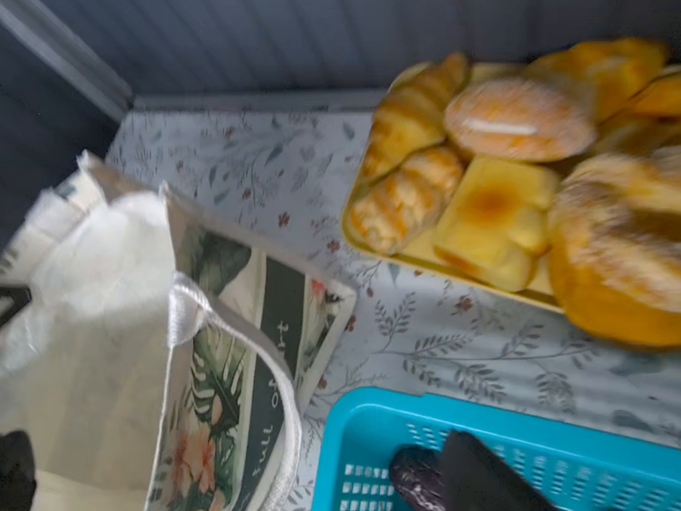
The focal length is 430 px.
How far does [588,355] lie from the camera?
1.284ft

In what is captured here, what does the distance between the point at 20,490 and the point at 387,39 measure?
502mm

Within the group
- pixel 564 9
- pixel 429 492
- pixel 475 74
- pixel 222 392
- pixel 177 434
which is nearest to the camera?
pixel 177 434

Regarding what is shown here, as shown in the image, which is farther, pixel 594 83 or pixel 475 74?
pixel 475 74

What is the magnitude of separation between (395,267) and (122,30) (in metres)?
0.511

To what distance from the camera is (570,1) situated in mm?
402

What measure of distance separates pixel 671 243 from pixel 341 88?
38.9cm

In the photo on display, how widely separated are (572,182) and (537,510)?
0.314 m

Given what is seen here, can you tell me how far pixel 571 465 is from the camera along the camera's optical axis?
29.9 centimetres

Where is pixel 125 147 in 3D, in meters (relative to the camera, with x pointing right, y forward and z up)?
(-0.384, 0.685, 0.180)

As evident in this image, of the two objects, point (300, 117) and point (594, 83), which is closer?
point (594, 83)

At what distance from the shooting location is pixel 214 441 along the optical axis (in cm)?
26.2

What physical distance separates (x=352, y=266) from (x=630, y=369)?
8.99 inches

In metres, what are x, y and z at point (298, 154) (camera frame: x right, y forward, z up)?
(-0.059, 0.550, 0.125)

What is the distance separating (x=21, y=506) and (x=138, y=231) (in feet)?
0.980

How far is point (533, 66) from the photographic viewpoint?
0.438 m

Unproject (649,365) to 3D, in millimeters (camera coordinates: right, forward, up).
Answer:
(216, 379, -71)

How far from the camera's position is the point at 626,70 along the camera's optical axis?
1.360 ft

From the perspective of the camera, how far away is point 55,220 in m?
0.331

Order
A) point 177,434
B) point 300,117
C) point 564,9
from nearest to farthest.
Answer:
point 177,434 < point 564,9 < point 300,117

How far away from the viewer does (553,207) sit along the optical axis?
0.351m

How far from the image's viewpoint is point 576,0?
0.400m

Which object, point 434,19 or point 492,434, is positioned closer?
point 492,434
